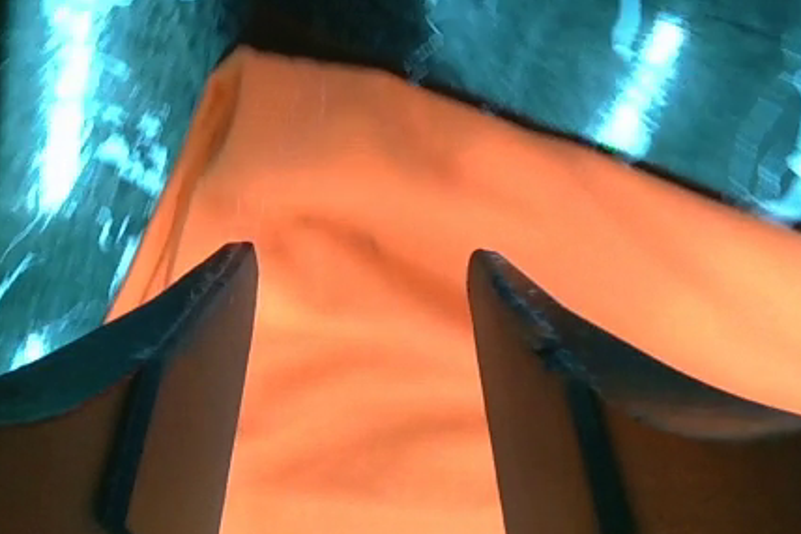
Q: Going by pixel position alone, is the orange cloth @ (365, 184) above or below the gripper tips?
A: above
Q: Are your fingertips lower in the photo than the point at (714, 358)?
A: no
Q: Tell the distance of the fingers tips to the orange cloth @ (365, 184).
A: roughly 3.0 cm
